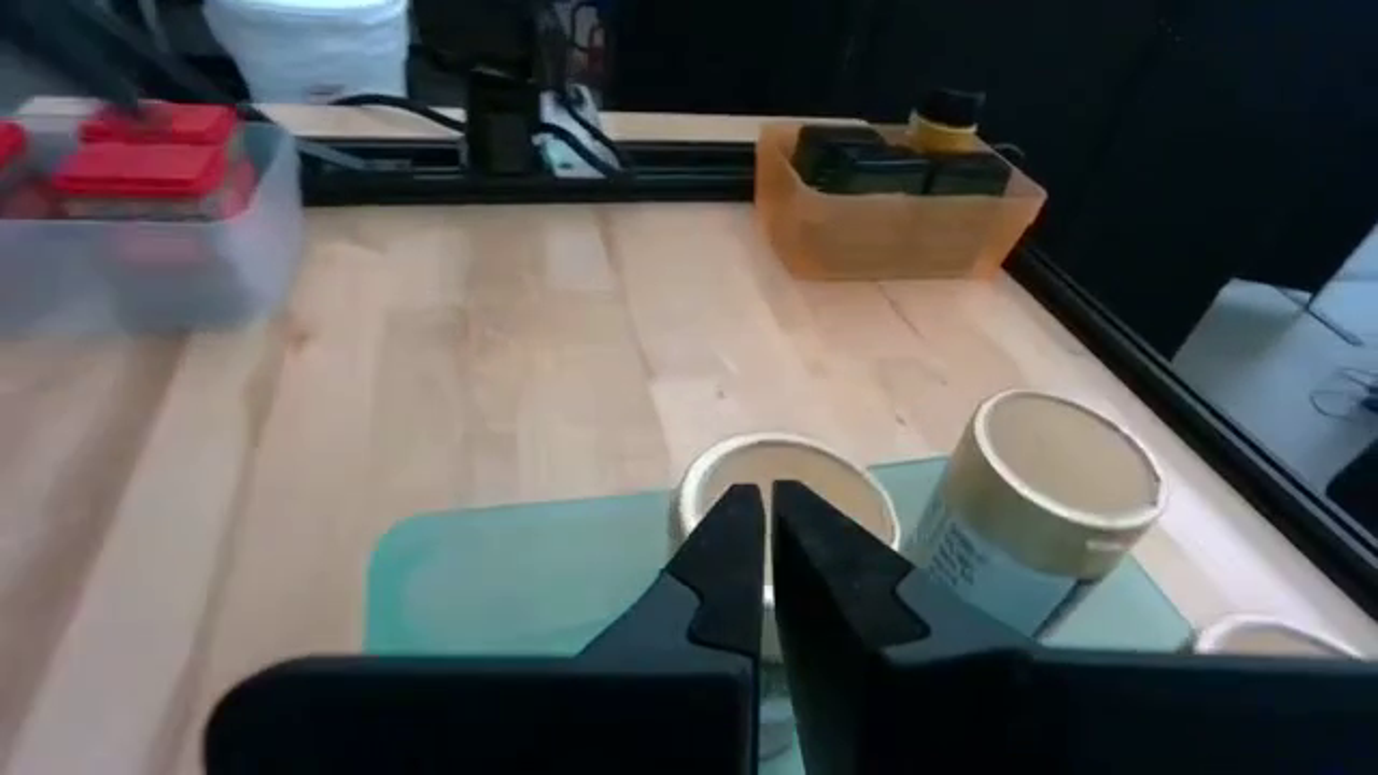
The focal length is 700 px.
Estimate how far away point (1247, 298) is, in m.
2.371
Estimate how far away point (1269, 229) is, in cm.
147.1
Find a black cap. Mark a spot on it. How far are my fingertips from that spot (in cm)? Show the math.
Where the fingertips would meet: pixel (762, 510), depth ≈ 10.9 cm
Black cap: pixel (950, 106), depth ≈ 49.0 cm
Forward = object depth - fingertip depth = 49.0 - 10.9 = 38.1 cm
Right of the fingertips ≈ 17.0 cm
Down from the fingertips ≈ -21.9 cm
Straight-line distance = √(forward² + right² + down²) = √(38.1² + 17.0² + (-21.9)²) = 47.1 cm
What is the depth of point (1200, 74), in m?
1.201
